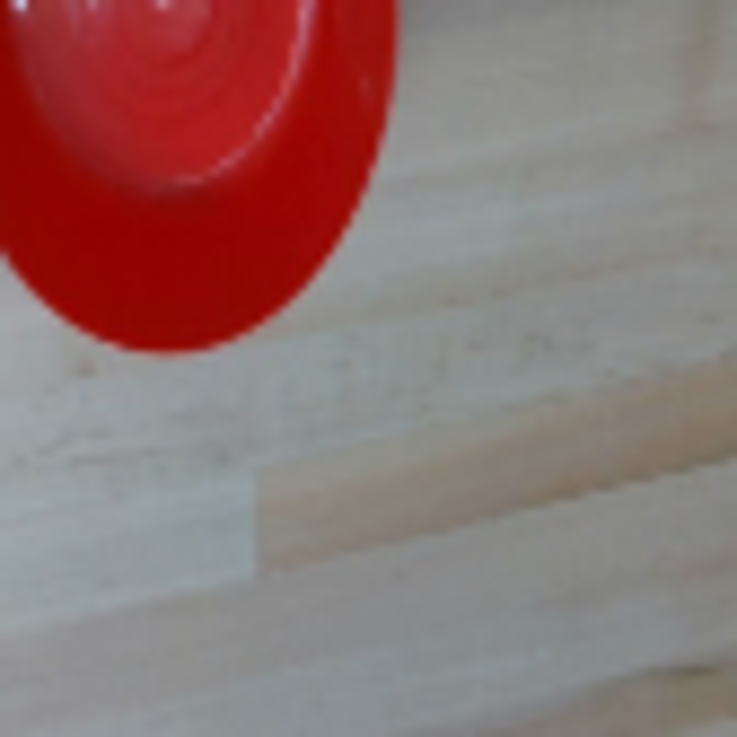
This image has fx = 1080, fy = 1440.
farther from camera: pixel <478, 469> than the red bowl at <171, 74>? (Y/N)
Y

